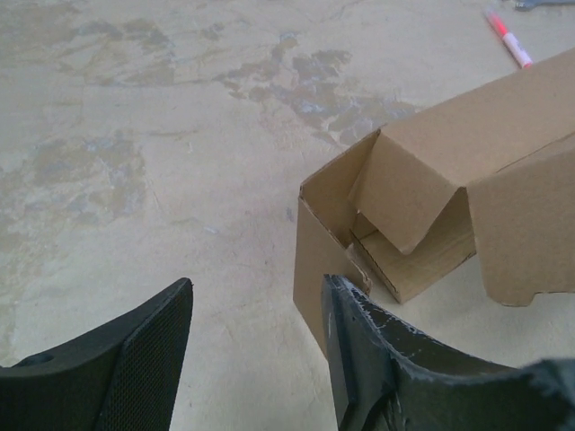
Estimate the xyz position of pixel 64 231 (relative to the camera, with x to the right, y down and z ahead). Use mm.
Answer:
(-140, 10, 238)

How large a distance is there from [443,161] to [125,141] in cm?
22.3

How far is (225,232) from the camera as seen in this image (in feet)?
0.814

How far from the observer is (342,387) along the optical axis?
0.111 m

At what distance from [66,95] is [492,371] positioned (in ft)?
1.120

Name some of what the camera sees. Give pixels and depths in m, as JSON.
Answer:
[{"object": "paper box", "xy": [525, 117], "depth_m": 0.184}, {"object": "red pen", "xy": [510, 38], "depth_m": 0.391}]

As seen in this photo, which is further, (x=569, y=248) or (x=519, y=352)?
(x=519, y=352)

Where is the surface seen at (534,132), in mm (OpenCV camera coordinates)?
(112, -38, 176)

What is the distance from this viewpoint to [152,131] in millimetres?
290

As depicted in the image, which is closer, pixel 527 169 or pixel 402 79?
pixel 527 169

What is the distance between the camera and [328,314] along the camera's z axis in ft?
0.459

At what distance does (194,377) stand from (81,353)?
0.448 feet

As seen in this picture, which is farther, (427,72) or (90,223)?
(427,72)

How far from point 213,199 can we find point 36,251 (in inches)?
4.38

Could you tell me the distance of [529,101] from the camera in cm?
19.3

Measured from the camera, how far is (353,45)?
1.224ft

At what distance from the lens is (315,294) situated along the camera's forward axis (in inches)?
7.52

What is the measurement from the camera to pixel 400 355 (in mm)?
75
